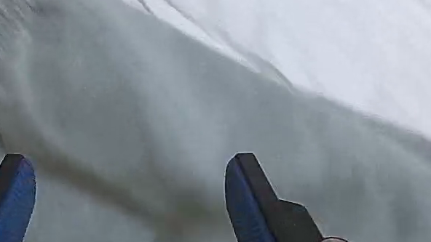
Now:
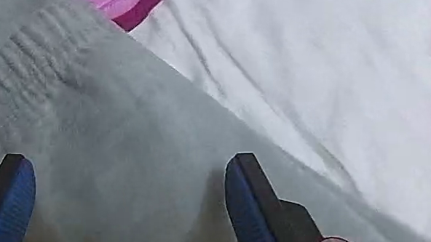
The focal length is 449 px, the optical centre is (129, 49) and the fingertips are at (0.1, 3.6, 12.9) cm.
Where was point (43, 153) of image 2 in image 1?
[23, 65]
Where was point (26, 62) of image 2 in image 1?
[4, 1]
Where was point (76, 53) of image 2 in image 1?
out of view
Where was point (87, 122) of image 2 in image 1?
[57, 35]
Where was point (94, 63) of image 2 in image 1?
out of view
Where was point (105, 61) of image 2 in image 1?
out of view
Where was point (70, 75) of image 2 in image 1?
[39, 5]
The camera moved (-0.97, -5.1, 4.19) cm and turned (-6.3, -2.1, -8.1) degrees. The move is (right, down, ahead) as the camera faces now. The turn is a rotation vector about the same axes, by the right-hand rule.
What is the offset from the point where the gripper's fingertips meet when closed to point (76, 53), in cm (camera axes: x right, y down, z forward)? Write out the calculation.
Match in image 1: out of view, so can't triangulate
Depth ≈ 16.7 cm
Right of the camera = (x - centre x) * depth / focal length = (76 - 129) * 16.7 / 449 = -2.0 cm
Down from the camera = (y - centre y) * depth / focal length = (53 - 49) * 16.7 / 449 = 0.1 cm
From the fingertips = (right, down, depth) - fingertips = (-2.0, 0.1, 16.7) - (0.1, 3.6, 12.9) = (-2.1, -3.5, 3.8) cm
Between the fingers? no
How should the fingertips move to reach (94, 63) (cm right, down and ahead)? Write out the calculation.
Match in image 1: out of view, so can't triangulate
Depth ≈ 16.4 cm
Right of the camera = (x - centre x) * depth / focal length = (94 - 129) * 16.4 / 449 = -1.3 cm
Down from the camera = (y - centre y) * depth / focal length = (63 - 49) * 16.4 / 449 = 0.5 cm
From the fingertips = (right, down, depth) - fingertips = (-1.3, 0.5, 16.4) - (0.1, 3.6, 12.9) = (-1.4, -3.1, 3.5) cm
Between the fingers? no
